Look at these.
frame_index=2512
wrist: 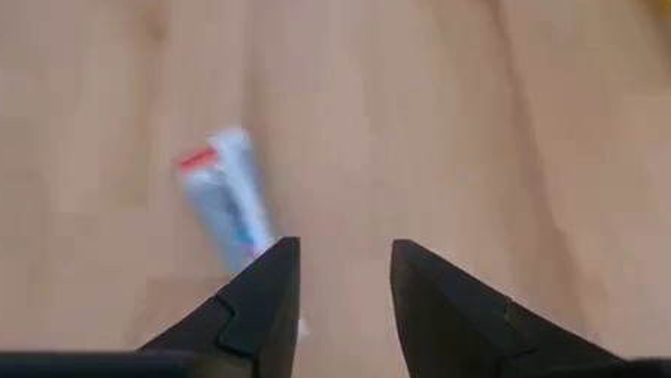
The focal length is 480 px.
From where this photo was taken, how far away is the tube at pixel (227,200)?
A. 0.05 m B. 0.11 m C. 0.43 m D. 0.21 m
D. 0.21 m
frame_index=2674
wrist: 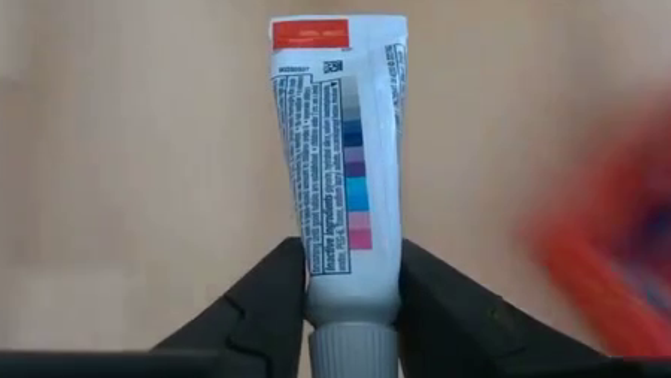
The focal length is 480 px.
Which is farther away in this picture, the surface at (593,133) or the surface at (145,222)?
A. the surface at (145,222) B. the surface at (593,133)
B. the surface at (593,133)
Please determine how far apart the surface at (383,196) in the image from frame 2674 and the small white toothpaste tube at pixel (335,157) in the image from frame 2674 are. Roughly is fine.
0.01 m
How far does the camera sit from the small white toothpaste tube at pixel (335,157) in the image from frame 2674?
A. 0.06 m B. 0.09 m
B. 0.09 m
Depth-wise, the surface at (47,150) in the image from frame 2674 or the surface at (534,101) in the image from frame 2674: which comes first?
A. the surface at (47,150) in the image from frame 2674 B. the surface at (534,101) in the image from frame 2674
A. the surface at (47,150) in the image from frame 2674
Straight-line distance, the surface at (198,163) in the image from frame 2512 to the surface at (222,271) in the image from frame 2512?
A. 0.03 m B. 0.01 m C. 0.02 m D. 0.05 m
D. 0.05 m
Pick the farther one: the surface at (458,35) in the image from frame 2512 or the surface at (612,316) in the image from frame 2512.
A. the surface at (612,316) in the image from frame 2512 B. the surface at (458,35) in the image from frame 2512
B. the surface at (458,35) in the image from frame 2512
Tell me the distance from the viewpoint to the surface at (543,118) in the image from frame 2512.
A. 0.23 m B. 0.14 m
A. 0.23 m
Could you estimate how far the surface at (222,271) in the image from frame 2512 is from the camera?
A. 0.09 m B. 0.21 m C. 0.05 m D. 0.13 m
B. 0.21 m
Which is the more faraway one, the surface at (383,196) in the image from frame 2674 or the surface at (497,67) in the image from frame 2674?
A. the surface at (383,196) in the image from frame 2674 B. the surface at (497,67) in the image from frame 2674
B. the surface at (497,67) in the image from frame 2674
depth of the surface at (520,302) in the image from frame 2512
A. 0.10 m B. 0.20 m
B. 0.20 m
